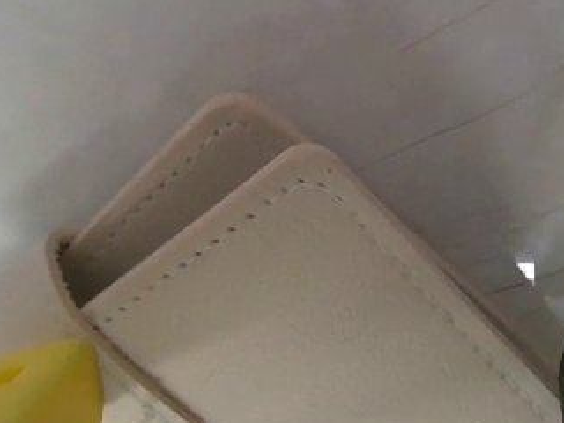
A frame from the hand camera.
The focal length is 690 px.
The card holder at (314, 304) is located 10 millimeters from the end effector's fingertips.
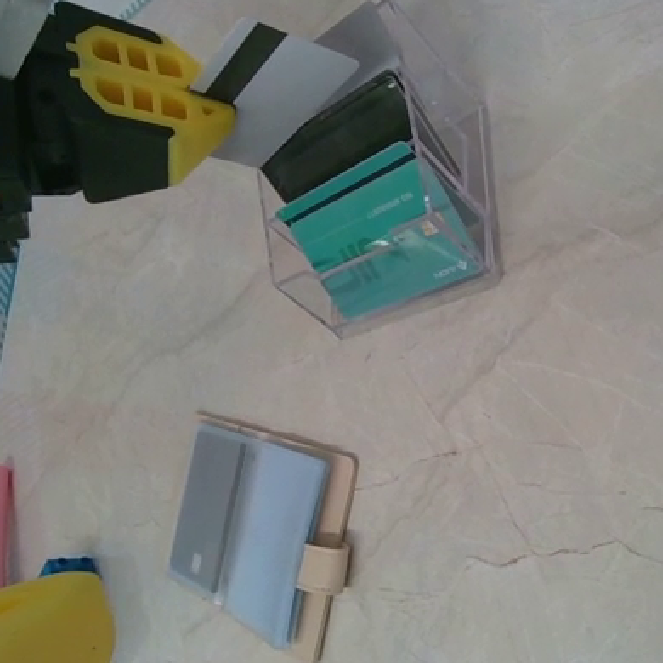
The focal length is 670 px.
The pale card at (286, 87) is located 246 millimeters from the end effector's fingertips.
